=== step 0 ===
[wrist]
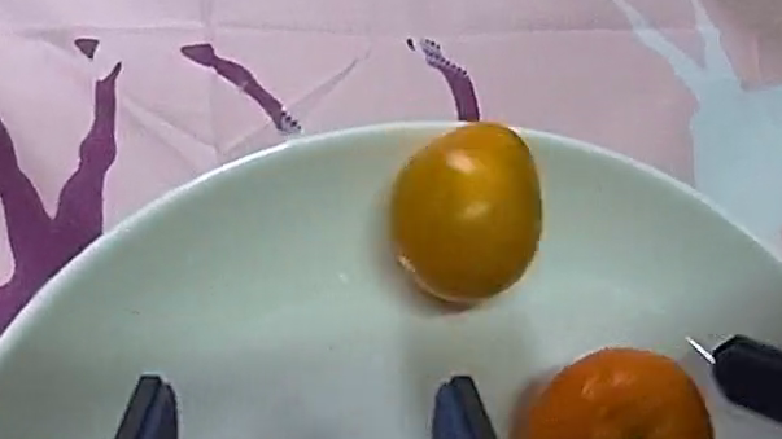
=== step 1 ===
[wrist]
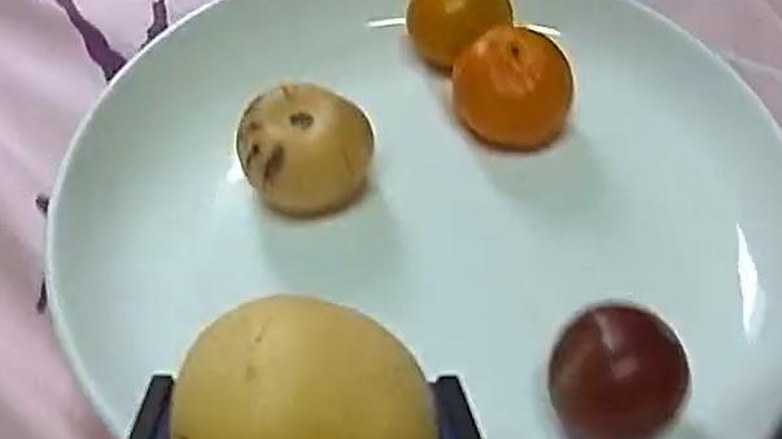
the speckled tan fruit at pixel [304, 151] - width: 5 cm
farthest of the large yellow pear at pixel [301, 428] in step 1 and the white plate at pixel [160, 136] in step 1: The white plate
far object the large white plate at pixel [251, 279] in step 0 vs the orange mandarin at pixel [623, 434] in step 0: The large white plate
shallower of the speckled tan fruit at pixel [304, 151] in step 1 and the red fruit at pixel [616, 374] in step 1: The red fruit
